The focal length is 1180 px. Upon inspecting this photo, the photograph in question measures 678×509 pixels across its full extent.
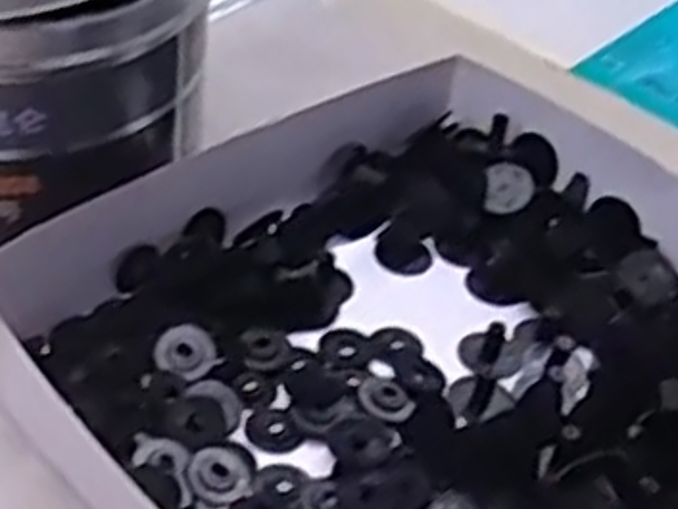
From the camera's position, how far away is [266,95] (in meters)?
0.464

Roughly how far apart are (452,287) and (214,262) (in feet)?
0.262

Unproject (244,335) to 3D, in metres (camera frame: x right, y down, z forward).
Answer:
(-0.029, 0.024, 0.356)

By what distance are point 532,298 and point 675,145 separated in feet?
0.438

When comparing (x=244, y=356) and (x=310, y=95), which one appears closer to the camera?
(x=244, y=356)

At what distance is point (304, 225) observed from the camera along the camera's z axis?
0.393 metres

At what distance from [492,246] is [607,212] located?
4.2 cm

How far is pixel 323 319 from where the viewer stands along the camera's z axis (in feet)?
1.218

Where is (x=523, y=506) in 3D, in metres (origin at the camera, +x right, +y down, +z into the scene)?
(0.049, 0.067, 0.318)

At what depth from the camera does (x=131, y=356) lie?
0.342m

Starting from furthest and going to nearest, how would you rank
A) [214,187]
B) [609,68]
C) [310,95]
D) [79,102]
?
[609,68], [310,95], [214,187], [79,102]

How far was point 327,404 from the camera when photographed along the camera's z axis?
343 mm

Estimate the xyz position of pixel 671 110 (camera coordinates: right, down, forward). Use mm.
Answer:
(135, -59, 493)

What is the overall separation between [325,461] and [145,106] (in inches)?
4.88

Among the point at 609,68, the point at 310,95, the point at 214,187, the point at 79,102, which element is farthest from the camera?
the point at 609,68

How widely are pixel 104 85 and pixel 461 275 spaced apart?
0.436 ft

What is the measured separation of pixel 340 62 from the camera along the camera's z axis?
1.627 feet

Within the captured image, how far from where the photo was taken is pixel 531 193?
0.402m

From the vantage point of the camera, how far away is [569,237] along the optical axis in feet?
1.306

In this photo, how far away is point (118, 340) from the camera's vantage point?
0.346 metres

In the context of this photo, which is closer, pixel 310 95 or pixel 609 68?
pixel 310 95

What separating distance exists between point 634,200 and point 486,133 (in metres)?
0.057

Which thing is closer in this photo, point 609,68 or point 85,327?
point 85,327
